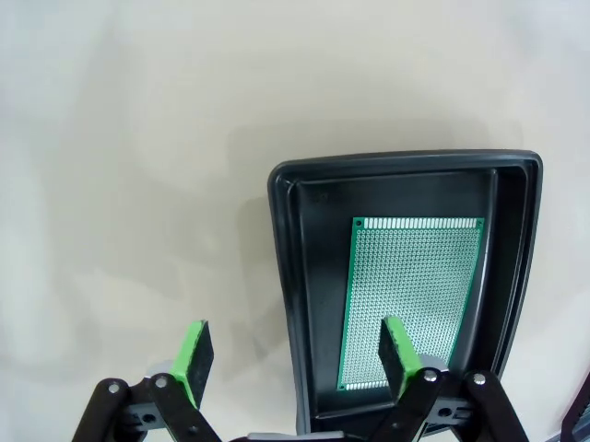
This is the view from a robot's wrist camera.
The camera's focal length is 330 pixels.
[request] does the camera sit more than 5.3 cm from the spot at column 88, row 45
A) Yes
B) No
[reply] A
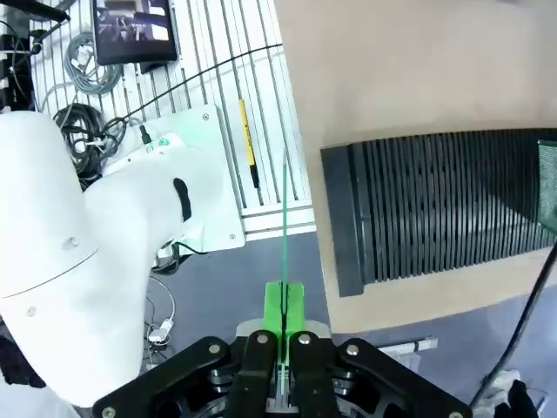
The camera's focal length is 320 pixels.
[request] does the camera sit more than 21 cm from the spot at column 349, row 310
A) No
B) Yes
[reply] B
